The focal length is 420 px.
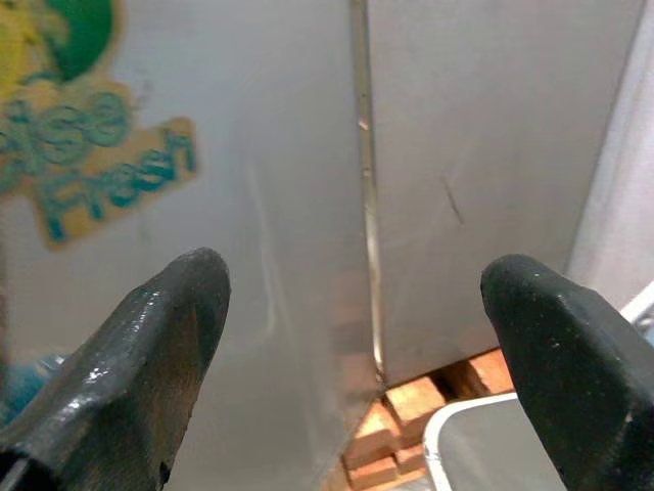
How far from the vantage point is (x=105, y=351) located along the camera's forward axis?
0.203 ft

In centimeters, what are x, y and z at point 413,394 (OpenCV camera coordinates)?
(17.3, 30.3, 82.2)

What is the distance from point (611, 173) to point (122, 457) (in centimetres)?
84.4

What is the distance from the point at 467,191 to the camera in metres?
0.628

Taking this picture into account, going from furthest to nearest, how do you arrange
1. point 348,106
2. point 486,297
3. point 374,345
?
1. point 374,345
2. point 348,106
3. point 486,297

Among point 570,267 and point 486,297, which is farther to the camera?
point 570,267

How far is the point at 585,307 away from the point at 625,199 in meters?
0.788

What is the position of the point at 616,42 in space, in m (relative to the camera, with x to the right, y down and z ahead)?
(0.408, -0.282, 0.574)

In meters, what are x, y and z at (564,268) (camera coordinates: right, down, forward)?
(0.468, 0.050, 0.804)

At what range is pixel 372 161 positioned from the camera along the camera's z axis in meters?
0.554

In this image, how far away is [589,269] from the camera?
79.9cm

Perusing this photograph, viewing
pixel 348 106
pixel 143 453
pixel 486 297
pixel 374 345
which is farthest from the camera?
pixel 374 345

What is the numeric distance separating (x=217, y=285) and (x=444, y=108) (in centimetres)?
51.7

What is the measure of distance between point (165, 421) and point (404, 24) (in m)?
0.502

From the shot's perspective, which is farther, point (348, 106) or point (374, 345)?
point (374, 345)

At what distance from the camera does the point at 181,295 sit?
74 mm

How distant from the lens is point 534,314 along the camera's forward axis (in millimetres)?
80

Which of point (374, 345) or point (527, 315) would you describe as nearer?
point (527, 315)

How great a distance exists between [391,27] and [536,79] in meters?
0.236

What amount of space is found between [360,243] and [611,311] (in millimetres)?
560

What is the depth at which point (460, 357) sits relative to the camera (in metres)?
0.854

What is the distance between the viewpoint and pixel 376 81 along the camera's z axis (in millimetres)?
496

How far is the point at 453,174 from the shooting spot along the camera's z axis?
601 mm
